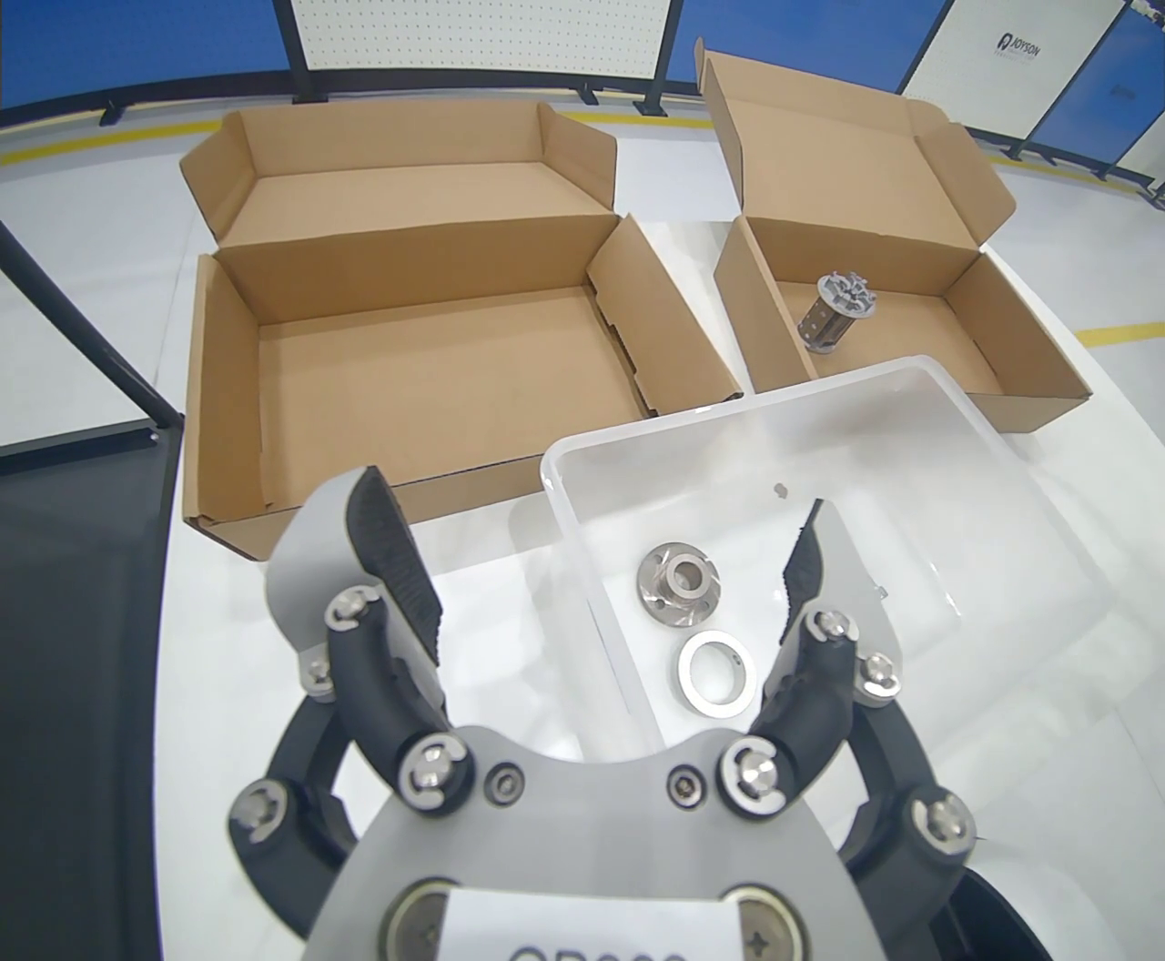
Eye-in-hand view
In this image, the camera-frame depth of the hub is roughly 29 cm.
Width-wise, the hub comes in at 6 cm.
